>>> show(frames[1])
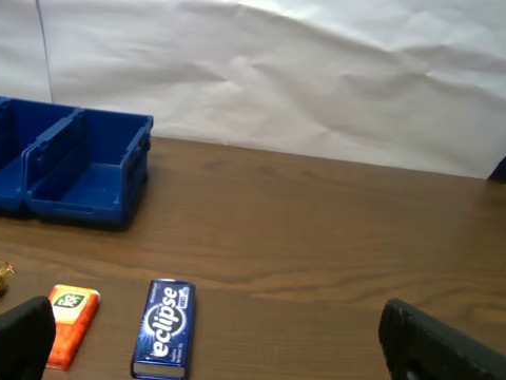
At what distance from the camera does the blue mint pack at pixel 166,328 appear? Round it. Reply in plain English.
About 25cm.
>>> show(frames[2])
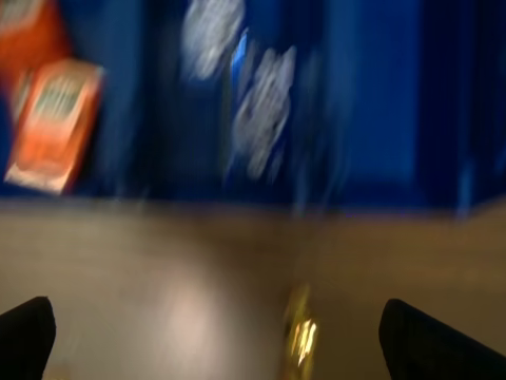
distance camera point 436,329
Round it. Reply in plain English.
Close to 9cm.
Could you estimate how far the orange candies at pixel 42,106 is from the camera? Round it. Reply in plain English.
18cm or so.
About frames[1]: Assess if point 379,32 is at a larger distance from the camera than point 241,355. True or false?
True.
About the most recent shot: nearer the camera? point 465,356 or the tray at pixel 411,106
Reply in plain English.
Point 465,356 is closer to the camera.
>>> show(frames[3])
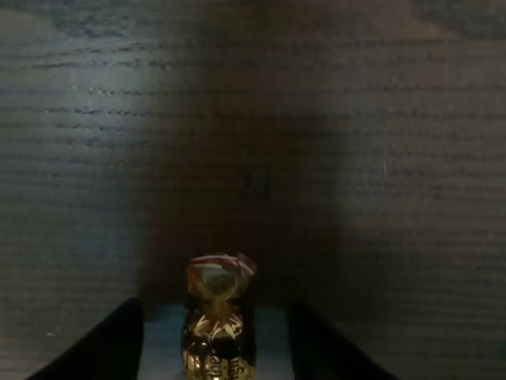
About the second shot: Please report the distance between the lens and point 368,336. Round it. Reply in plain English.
26cm from the camera.
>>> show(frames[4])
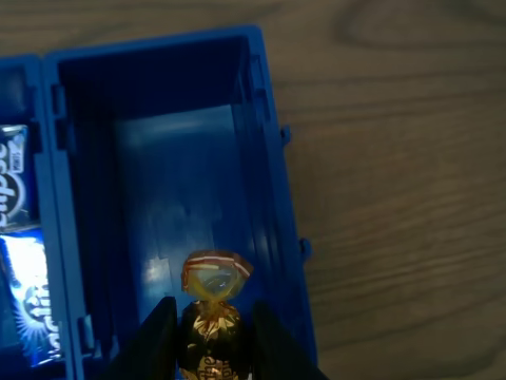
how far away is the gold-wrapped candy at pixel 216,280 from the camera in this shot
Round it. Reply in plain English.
Approximately 9cm.
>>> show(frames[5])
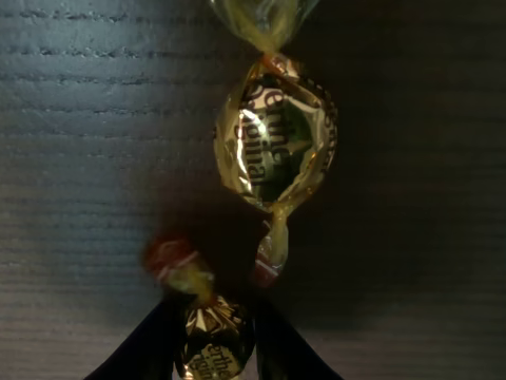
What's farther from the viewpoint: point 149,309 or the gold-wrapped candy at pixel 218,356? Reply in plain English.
That's point 149,309.
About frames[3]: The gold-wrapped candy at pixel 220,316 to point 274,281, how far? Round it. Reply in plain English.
Looks like 2cm.
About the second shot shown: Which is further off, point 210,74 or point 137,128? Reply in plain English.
Point 210,74 is the farther one.
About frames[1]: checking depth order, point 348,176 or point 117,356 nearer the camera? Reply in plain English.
The closer one is point 117,356.
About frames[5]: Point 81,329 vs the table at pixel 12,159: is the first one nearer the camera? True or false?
False.
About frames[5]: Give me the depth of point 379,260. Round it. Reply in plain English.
Somewhere near 9cm.
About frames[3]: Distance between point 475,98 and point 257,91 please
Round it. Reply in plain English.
Looks like 5cm.
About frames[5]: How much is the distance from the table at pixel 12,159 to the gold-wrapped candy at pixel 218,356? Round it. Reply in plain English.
I'd say 6cm.
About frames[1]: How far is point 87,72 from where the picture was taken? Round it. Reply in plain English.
Depth: 53cm.
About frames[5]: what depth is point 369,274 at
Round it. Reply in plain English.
Roughly 9cm from the viewpoint.
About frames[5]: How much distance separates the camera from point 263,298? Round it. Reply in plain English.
I'd estimate 9cm.
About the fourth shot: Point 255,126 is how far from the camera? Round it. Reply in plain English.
It's about 17cm away.
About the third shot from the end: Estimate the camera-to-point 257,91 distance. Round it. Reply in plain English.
9cm, roughly.
